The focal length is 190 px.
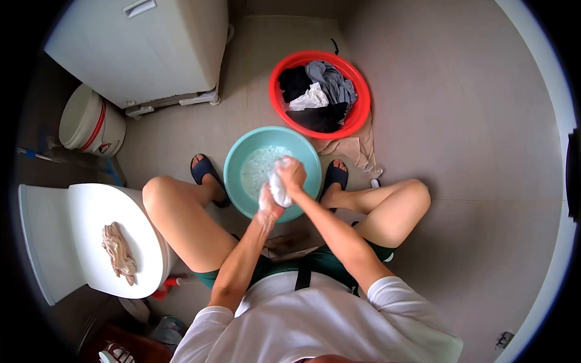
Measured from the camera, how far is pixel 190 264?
337mm

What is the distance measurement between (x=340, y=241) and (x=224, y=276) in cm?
26.7

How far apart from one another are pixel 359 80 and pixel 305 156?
1.457 ft

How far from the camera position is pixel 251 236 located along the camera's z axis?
1.354ft

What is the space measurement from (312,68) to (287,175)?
1.819 feet

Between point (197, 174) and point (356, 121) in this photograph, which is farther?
point (356, 121)

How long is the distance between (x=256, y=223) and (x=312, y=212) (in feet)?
0.453

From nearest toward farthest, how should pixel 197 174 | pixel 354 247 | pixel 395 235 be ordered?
1. pixel 354 247
2. pixel 395 235
3. pixel 197 174

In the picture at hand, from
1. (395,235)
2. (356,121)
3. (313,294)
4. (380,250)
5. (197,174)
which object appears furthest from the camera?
(356,121)

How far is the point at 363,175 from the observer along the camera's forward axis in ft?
2.835

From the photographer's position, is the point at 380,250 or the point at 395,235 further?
the point at 380,250

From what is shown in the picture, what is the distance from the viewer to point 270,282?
0.388 metres

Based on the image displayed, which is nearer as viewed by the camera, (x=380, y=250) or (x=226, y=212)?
(x=380, y=250)

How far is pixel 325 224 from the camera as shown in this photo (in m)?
0.407

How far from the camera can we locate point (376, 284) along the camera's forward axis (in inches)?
10.46

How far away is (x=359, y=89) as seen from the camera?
781 mm

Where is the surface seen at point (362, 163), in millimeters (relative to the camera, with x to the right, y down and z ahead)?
(304, -59, 845)

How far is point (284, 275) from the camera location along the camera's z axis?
1.316 feet

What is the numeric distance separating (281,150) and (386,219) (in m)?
0.543

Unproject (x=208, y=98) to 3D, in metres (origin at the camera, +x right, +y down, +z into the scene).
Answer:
(-0.389, -0.339, 0.693)

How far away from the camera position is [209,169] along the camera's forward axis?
72.3cm

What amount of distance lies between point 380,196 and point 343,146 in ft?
1.294

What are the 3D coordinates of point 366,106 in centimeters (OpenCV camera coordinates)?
(31.1, -31.5, 76.4)
